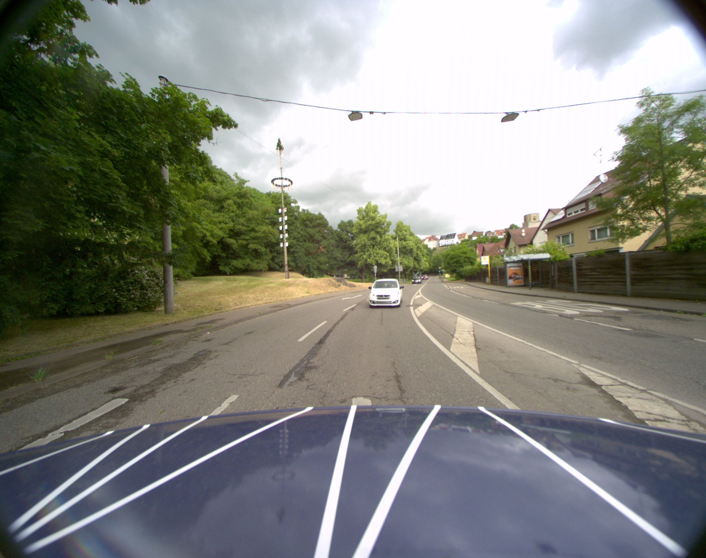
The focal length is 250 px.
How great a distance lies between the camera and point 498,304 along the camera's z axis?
1379 centimetres

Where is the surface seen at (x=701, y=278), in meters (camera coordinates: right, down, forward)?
(12.35, -0.14, 8.83)

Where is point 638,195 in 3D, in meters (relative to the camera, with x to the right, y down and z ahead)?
(13.19, -4.00, 11.50)

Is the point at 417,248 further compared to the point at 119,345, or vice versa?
the point at 417,248

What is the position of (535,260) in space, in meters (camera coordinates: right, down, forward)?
(13.24, -1.58, 18.14)

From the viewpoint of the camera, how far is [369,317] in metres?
10.5

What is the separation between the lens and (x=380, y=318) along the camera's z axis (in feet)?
33.6

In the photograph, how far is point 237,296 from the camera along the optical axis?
16.3 m

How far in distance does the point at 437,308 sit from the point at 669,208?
10.9 meters

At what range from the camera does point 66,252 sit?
640 cm

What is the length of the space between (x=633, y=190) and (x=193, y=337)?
1781cm

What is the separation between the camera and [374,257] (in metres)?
44.0

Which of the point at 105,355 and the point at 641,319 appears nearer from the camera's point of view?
the point at 105,355

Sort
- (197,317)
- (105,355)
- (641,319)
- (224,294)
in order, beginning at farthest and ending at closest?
(224,294), (197,317), (641,319), (105,355)

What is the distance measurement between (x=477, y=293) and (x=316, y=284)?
51.3 feet

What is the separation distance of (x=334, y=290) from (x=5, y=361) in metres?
22.3

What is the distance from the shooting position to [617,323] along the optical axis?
7.61 metres

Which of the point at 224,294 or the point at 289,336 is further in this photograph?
the point at 224,294

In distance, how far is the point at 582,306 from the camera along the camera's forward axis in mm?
11076

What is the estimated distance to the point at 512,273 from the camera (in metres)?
22.5

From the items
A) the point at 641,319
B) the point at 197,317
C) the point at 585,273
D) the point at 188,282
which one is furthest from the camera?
the point at 188,282

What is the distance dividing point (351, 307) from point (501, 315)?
743cm

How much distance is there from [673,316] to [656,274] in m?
3.42
